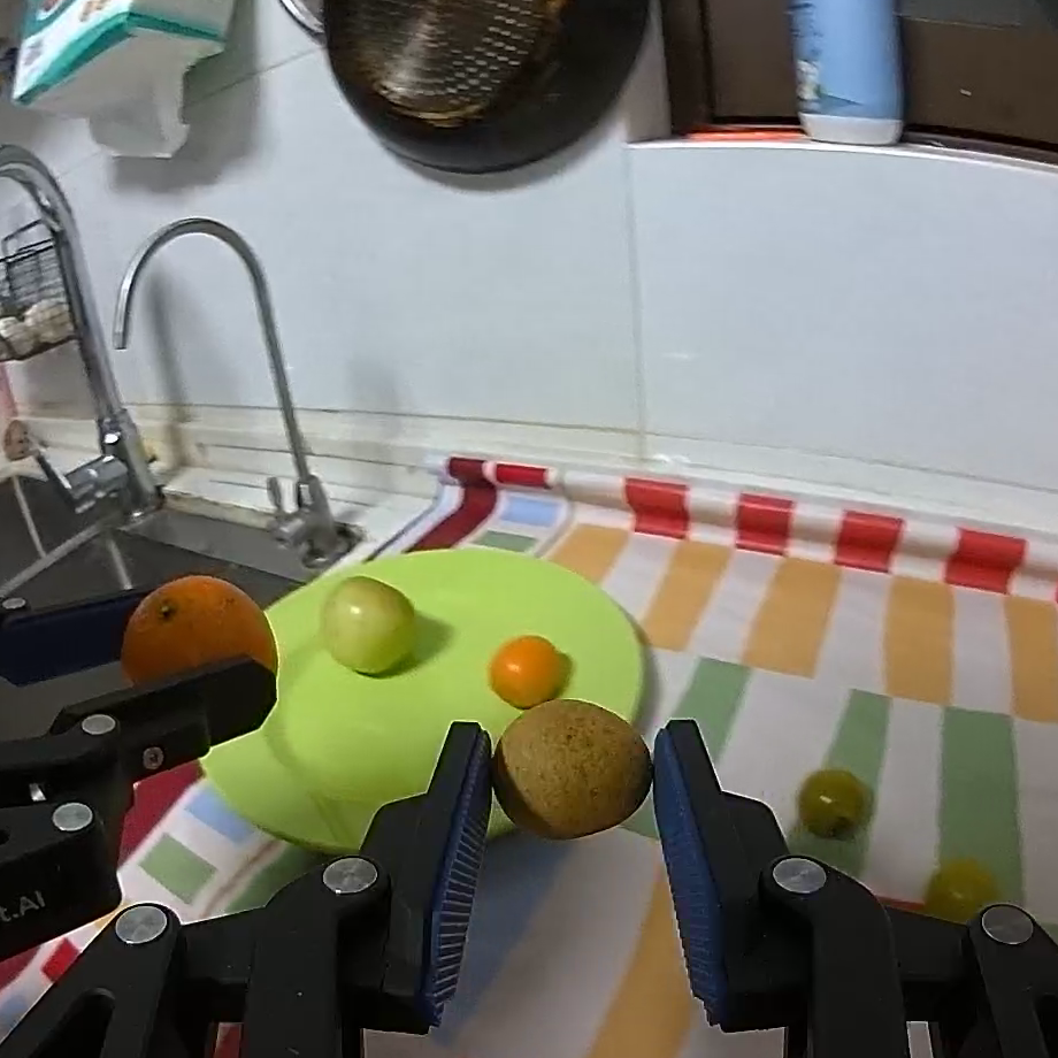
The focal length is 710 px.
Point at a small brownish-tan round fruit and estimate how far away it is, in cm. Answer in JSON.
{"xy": [570, 768], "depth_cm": 11.2}
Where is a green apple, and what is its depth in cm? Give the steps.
Pixel: (366, 619)
Edges: (322, 607), (413, 644)
Size in pixels = sqrt((413 - 322)^2 + (644 - 607)^2) = 98 px
Actual size ≈ 5.0 cm
Depth = focal length * actual size / size in pixels = 710 * 5.0 / 98 = 36.2 cm
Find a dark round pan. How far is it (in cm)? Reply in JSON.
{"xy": [576, 68], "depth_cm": 32.3}
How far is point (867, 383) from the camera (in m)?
0.378
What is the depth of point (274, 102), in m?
0.436
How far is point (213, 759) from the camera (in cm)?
28.4
